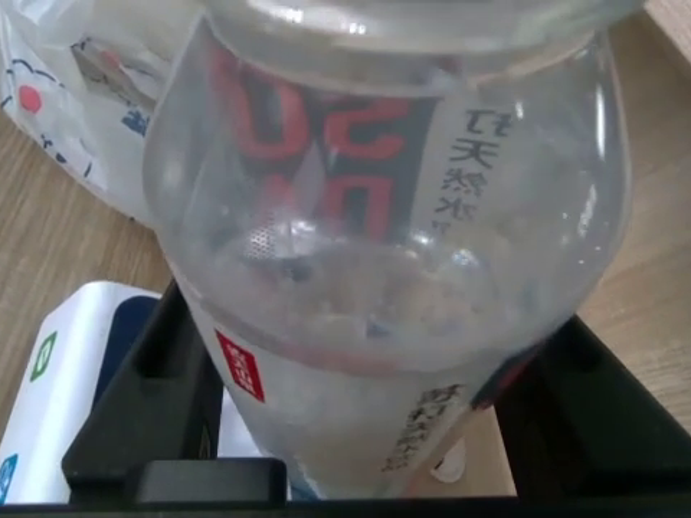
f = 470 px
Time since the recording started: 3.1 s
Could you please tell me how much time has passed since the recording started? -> It has been 3.1 s since the recording started.
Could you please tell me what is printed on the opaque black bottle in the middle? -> The bottle is actually clear, not opaque black.
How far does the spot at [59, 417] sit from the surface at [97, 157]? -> 5.0 inches.
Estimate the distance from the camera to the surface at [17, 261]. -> 7.6 inches.
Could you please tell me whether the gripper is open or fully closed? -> The gripper is open, with its black fingers apart on either side of the bottle.
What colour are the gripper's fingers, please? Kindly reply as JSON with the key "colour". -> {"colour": "black"}
